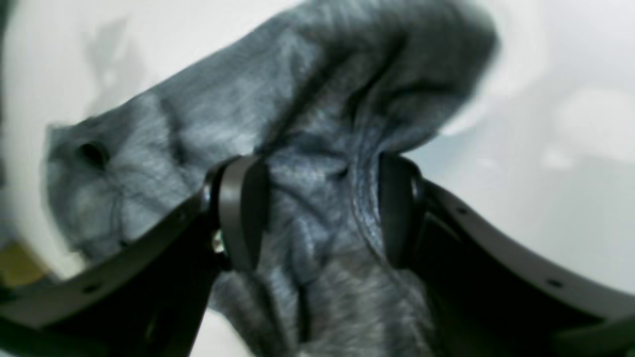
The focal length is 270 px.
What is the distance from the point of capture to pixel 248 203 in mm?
87

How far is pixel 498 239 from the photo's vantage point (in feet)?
0.21

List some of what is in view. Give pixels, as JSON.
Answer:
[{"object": "fabric", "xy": [297, 99]}]

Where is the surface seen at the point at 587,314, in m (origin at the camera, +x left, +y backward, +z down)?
(-0.043, -0.043, 0.022)

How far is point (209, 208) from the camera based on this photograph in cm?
8.0

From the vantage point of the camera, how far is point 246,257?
0.09m

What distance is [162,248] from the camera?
2.52 inches

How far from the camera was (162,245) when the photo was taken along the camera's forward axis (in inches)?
2.58

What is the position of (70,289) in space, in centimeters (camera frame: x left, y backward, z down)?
(4.8, -5.2, 2.1)

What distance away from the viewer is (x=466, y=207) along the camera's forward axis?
0.08 m

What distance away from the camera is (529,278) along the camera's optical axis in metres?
0.05
